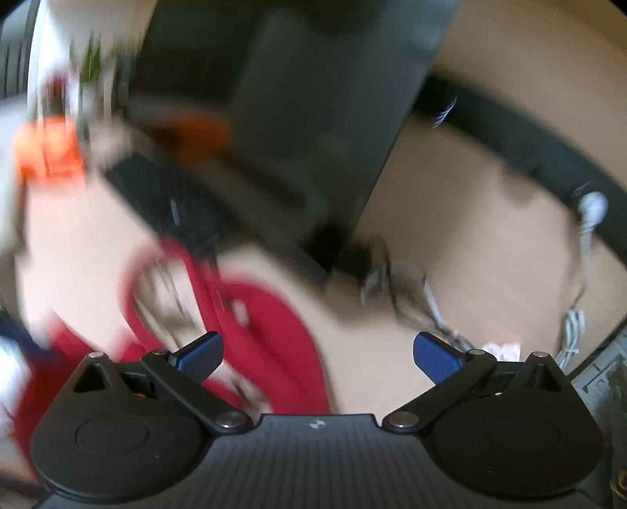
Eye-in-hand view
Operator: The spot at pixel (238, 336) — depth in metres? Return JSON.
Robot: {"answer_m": 0.278}
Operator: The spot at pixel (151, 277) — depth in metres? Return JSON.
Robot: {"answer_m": 0.318}
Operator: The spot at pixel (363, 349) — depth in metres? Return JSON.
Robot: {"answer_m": 0.326}
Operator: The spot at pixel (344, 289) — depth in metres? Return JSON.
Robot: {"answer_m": 0.403}
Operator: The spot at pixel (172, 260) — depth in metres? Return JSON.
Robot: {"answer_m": 0.345}
